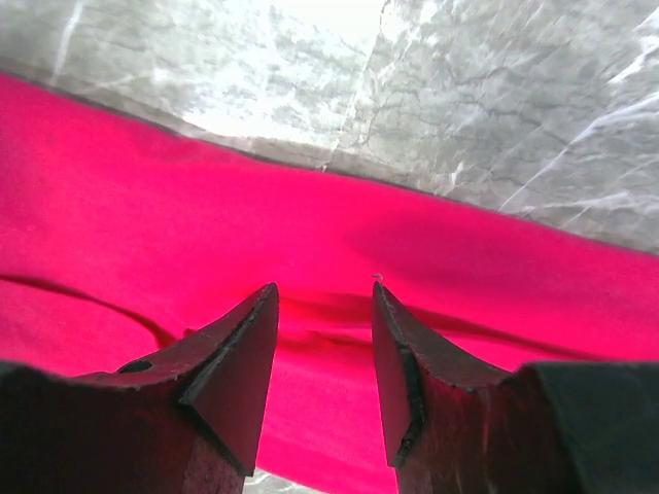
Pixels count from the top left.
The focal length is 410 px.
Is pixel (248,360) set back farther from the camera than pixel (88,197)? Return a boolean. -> False
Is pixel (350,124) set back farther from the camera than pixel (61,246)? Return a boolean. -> False
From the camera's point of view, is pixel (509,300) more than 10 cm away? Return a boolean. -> True
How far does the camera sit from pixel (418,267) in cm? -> 18.3 cm
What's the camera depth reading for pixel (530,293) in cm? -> 17.9 cm
